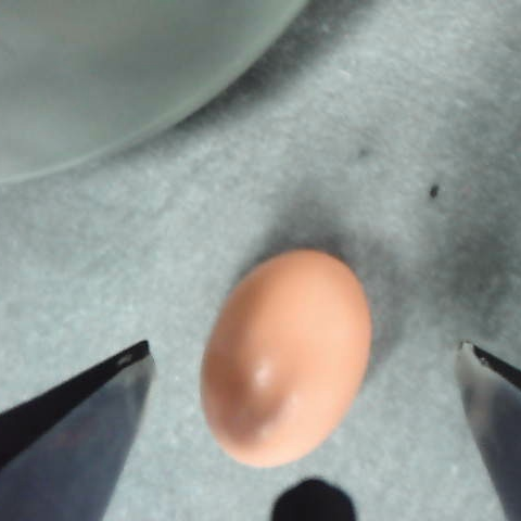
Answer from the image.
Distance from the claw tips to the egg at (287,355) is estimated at 1.4 cm.
